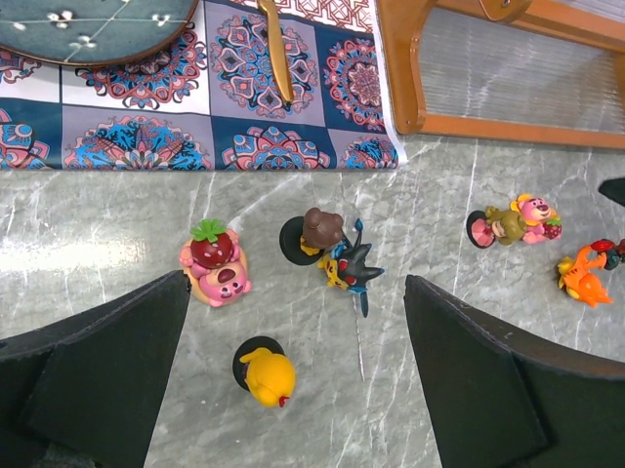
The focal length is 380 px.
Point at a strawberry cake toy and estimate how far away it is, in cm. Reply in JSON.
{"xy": [213, 260], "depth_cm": 28.1}
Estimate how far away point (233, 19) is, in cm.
36.8
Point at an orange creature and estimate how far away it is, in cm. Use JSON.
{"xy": [584, 287], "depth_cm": 47.6}
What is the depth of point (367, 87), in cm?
42.3
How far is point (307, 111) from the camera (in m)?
0.39
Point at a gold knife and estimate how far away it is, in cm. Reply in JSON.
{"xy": [278, 49], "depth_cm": 38.1}
